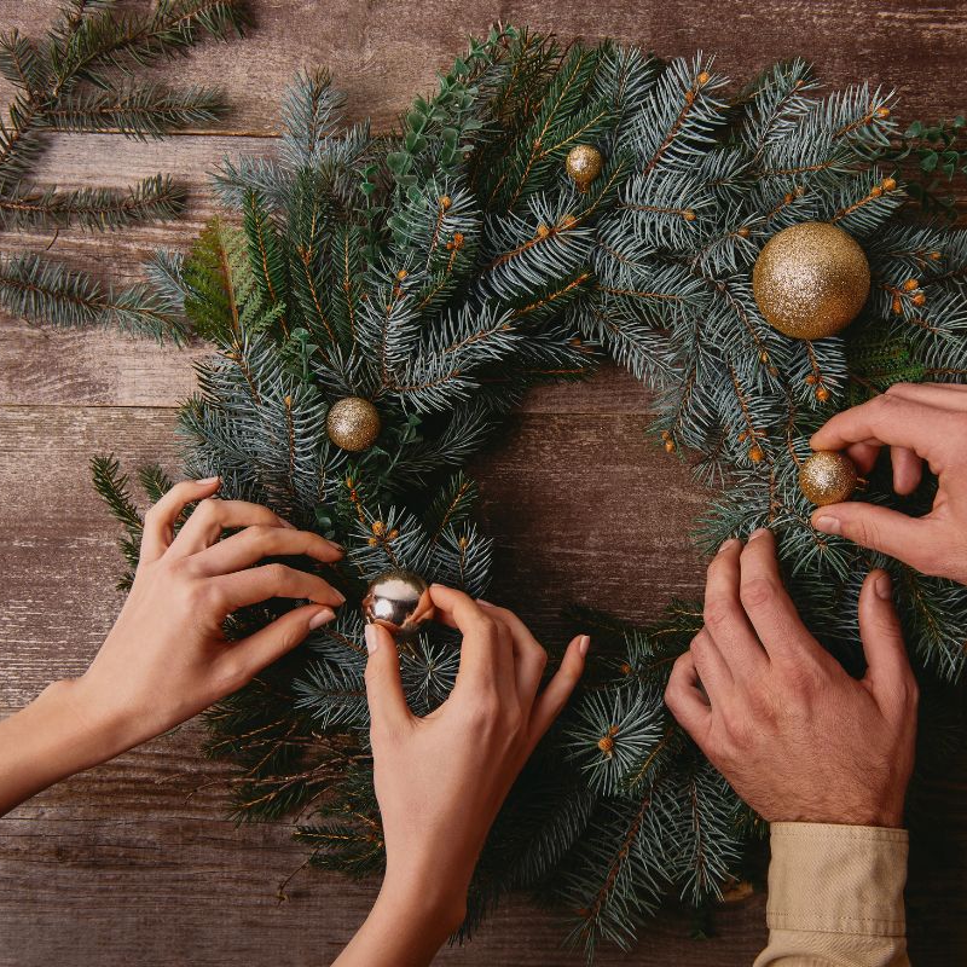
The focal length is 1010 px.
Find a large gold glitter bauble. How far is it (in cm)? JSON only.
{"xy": [810, 281], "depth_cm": 49.3}
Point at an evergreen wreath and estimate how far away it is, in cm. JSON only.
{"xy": [511, 314], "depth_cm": 53.8}
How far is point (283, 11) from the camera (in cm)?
61.5
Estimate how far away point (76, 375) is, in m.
0.612
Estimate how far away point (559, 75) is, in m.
0.556
